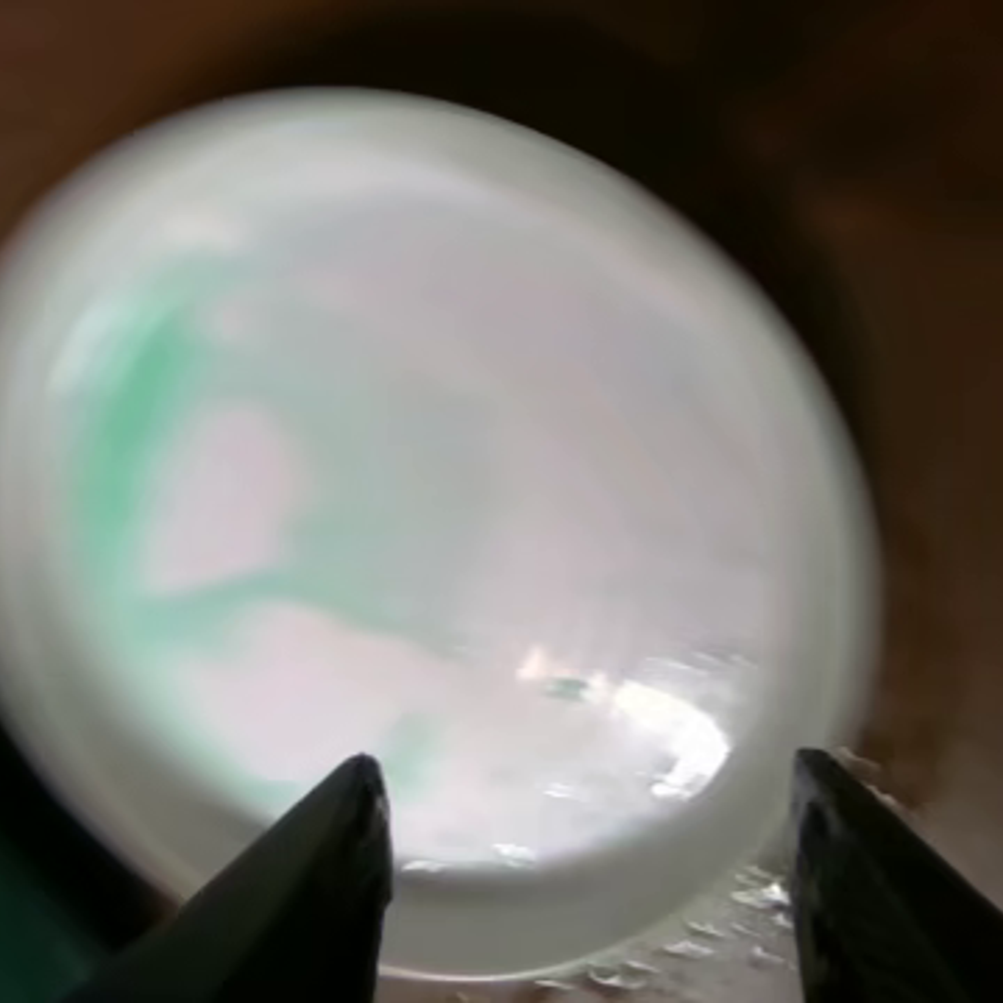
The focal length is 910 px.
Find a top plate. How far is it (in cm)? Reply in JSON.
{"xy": [399, 475], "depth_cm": 19.5}
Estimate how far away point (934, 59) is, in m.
0.167
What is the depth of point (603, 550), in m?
0.193
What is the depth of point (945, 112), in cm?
16.9
